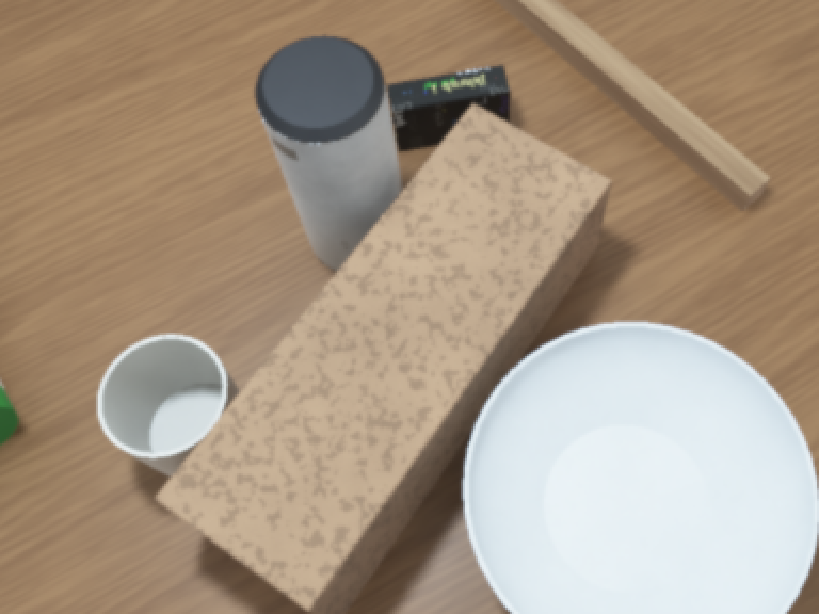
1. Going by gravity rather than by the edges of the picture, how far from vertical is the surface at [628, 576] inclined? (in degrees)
90°
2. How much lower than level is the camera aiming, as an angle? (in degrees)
66°
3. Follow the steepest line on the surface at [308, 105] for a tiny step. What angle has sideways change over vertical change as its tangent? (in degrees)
90°
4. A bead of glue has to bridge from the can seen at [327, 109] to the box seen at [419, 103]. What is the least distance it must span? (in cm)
2.7 centimeters
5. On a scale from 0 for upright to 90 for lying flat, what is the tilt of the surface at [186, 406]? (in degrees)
90°
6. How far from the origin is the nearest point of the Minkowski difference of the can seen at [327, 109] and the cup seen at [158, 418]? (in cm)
7.7 centimeters
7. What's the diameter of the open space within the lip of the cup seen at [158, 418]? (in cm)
5.2 centimeters
